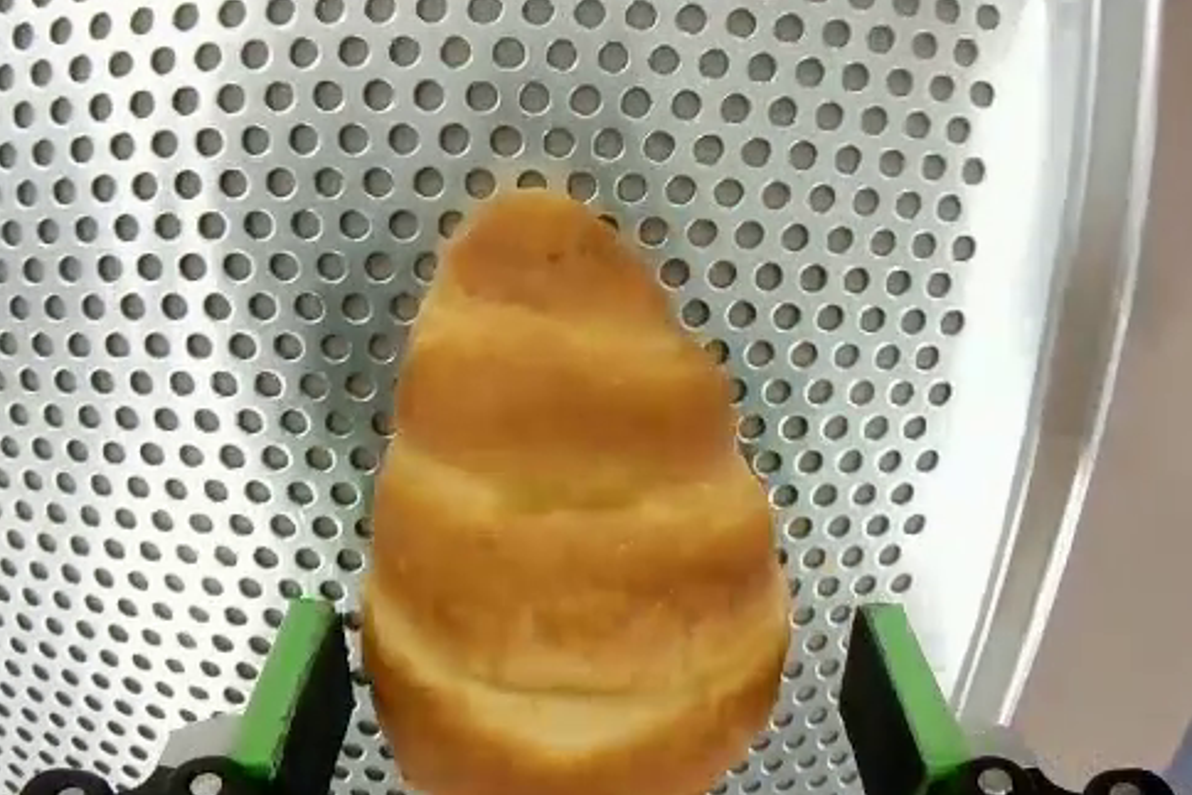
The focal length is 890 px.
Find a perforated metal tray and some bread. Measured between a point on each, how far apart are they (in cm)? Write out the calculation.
Perforated metal tray: at (173, 62), depth ≈ 12.9 cm
Bread: at (577, 596), depth ≈ 11.4 cm
Gap in the image plane ≈ 10.5 cm
Depth gap = 12.9 - 11.4 = 1.5 cm
Distance = sqrt(gap in the image plane^2 + depth gap^2) = sqrt(10.5^2 + 1.5^2) = 10.6 cm
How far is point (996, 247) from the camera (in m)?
0.150
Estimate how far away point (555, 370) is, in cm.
11.4
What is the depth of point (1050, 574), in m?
0.164
